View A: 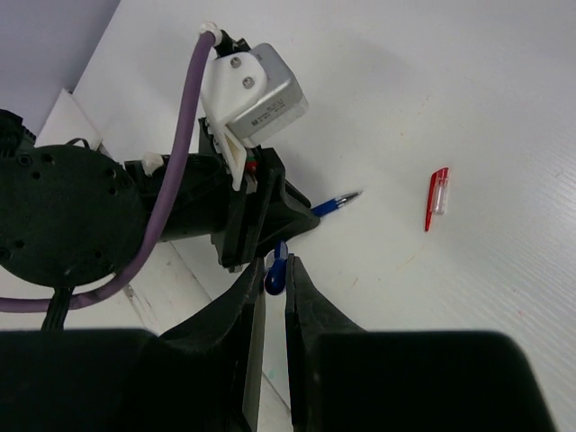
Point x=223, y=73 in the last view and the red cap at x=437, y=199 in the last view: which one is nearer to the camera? Point x=223, y=73 in the last view.
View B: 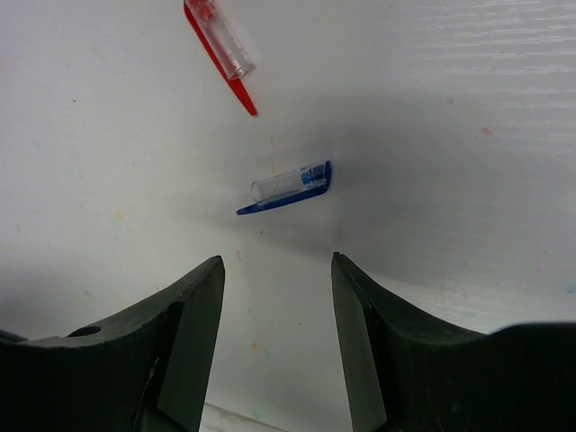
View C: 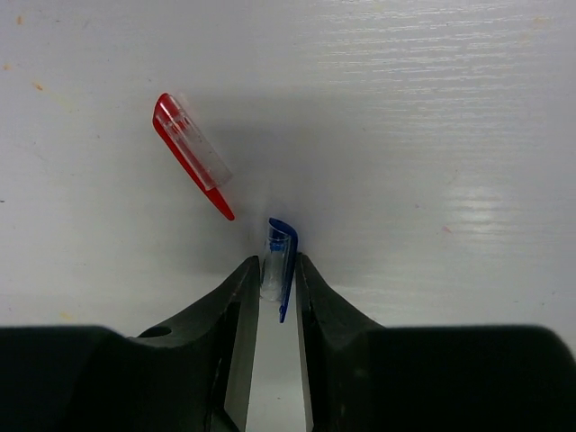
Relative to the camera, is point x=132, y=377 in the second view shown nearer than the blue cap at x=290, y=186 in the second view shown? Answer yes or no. Yes.
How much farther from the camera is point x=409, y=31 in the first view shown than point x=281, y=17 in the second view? 182 millimeters.
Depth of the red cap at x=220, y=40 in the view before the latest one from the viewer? 136 millimeters.
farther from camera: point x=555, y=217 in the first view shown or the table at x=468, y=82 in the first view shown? The table at x=468, y=82 in the first view shown.
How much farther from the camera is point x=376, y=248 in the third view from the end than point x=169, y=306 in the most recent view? 130 millimeters.
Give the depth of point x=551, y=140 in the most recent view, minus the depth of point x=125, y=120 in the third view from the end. -398 millimeters.
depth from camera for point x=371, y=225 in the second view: 148 millimeters.
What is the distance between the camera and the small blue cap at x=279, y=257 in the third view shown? 147 millimeters.
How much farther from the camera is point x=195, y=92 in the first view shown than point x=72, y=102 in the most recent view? 31 millimeters.
